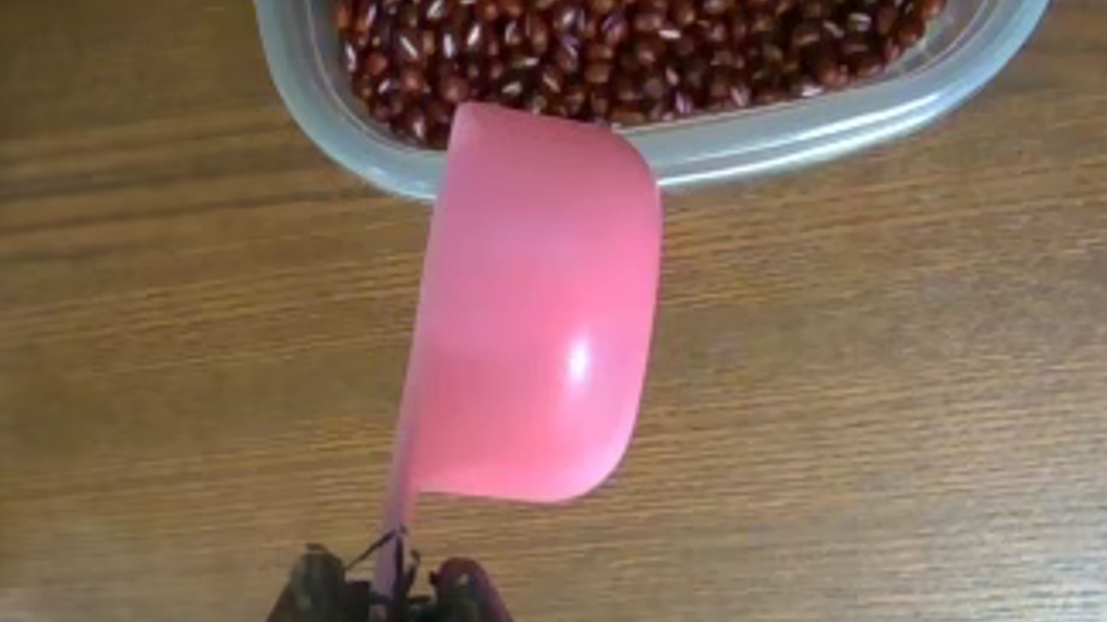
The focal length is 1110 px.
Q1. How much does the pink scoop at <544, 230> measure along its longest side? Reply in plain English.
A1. It's about 0.039 meters long.

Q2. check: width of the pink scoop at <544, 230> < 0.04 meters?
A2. Yes.

